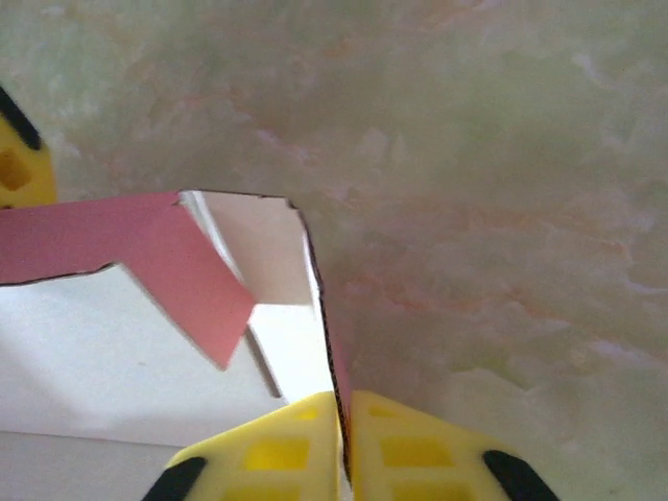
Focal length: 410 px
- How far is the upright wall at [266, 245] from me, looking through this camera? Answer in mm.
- About 103 millimeters.
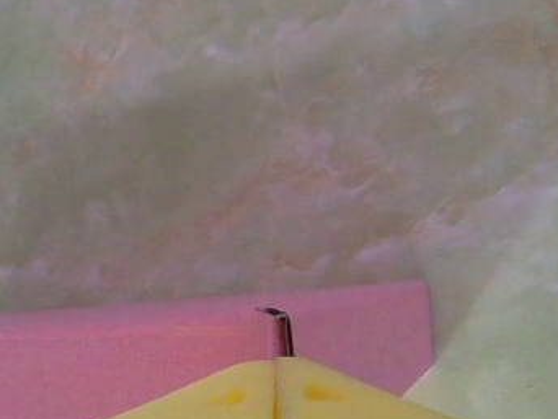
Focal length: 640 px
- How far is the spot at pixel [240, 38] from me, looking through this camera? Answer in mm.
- About 263 millimeters.
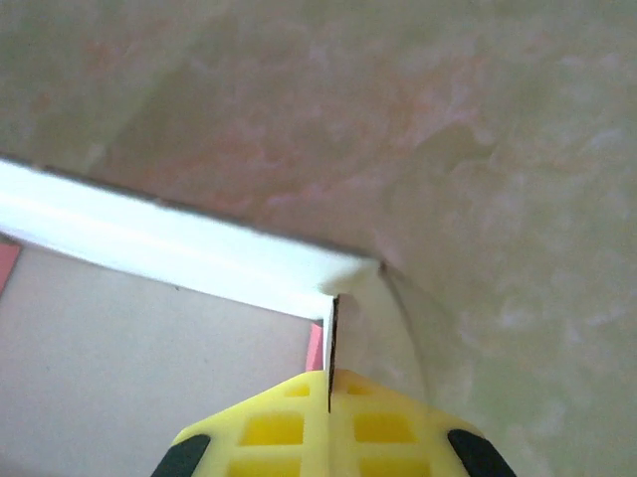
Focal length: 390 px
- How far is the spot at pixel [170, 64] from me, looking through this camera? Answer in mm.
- About 259 millimeters.
